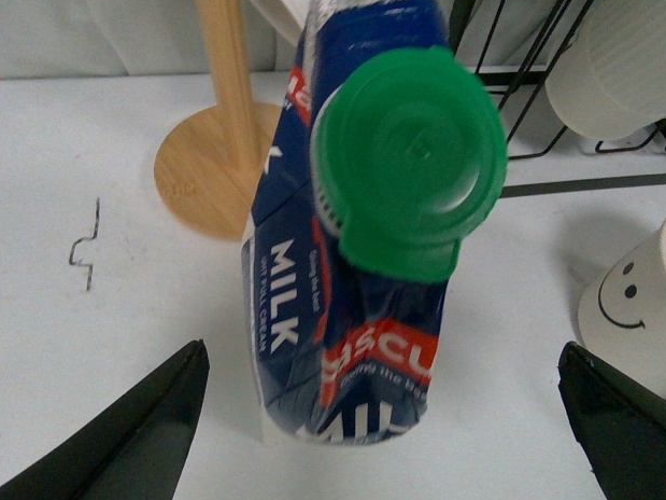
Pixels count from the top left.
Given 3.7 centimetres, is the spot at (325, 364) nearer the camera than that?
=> no
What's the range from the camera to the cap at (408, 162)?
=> about 6.1 centimetres
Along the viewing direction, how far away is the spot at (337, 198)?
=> about 6.1 centimetres
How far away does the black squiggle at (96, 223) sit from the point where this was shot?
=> about 29.1 centimetres
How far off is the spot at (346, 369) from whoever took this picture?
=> about 9.2 centimetres
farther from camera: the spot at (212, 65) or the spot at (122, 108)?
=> the spot at (122, 108)
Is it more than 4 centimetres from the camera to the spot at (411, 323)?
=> yes
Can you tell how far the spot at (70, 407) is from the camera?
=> about 23.0 centimetres
